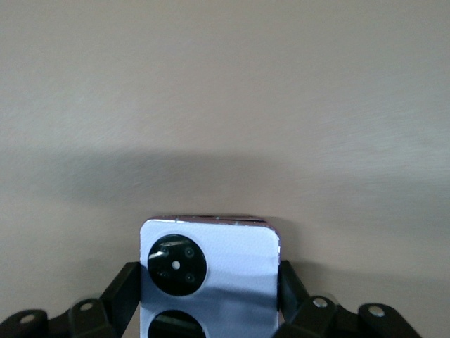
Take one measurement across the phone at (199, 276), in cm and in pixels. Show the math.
True span ≈ 6.8 cm
Edges: (141, 276), (277, 276)
Span in the image = 277 - 141 = 136 px
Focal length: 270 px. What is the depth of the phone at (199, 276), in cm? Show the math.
Distance from the camera = focal length · true span / span in the image = 270 · 6.8 / 136 = 13.5 cm
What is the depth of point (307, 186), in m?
0.151
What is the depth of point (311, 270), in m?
0.151
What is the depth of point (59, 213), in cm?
17.4
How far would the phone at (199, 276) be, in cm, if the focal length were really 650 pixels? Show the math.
Distance from the camera = focal length · true span / span in the image = 650 · 6.8 / 136 = 32.5 cm
